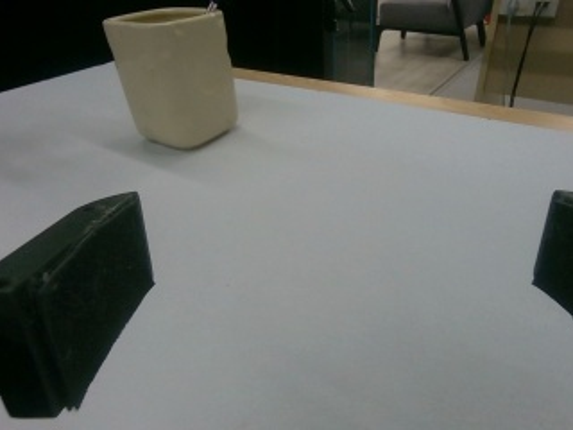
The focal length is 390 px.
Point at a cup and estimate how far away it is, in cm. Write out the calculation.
Position in the image: (174, 74)
Edges: (122, 88), (231, 67)
Size in the image = sqrt((231 - 122)**2 + (88 - 67)**2) = 111 px
Actual size ~ 9.8 cm
Distance = focal length * actual size / size in the image = 390 * 9.8 / 111 = 34.4 cm
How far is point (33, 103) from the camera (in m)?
0.502
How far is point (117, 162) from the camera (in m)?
0.350
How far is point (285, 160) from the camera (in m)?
0.337
